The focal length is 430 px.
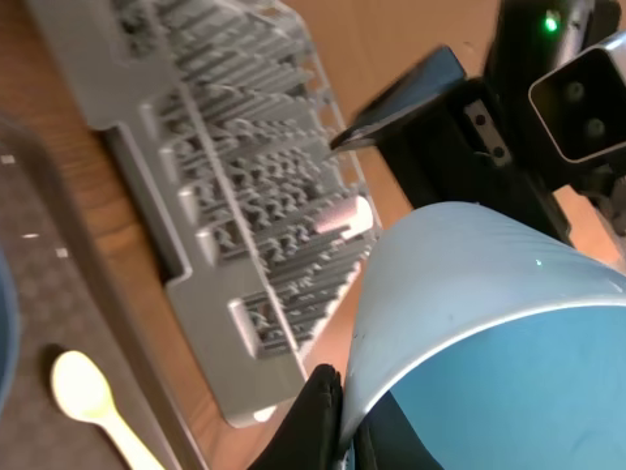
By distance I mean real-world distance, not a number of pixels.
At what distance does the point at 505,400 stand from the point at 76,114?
0.404 metres

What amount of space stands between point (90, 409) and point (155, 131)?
227 mm

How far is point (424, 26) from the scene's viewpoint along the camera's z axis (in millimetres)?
806

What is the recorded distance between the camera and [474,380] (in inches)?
5.23

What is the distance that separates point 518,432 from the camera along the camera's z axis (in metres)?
0.122

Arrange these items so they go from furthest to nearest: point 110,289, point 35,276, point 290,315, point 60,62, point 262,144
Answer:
point 262,144, point 290,315, point 60,62, point 110,289, point 35,276

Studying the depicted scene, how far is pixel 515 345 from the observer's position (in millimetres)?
130

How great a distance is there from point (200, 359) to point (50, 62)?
29.8cm

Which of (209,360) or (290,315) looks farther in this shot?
(290,315)

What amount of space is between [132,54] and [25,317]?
0.226 m

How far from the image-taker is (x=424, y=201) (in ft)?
0.768

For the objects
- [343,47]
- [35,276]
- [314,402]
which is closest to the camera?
[314,402]

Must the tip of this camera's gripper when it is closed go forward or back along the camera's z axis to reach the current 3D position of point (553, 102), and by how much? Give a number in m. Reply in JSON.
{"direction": "forward", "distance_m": 0.087}

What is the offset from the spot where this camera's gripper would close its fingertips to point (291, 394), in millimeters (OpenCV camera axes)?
(-25, 119, 311)

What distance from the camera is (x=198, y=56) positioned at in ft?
1.618

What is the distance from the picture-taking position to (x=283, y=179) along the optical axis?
664mm

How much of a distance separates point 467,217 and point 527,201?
98 mm

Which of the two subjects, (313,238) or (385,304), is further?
(313,238)

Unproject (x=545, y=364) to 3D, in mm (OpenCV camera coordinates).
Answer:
(71, 40, 124)

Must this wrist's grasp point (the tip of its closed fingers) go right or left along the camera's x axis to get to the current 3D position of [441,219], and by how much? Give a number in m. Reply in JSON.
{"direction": "right", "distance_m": 0.036}

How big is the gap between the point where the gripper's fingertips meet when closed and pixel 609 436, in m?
0.078

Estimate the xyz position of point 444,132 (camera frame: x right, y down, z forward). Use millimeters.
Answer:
(71, -55, 224)

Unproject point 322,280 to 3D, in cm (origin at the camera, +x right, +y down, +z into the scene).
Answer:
(1.6, 6.9, 65.2)

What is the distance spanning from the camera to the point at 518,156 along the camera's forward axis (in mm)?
210

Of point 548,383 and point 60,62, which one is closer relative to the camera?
point 548,383

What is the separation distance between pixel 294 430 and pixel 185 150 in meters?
0.352

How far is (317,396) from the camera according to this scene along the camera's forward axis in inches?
2.97
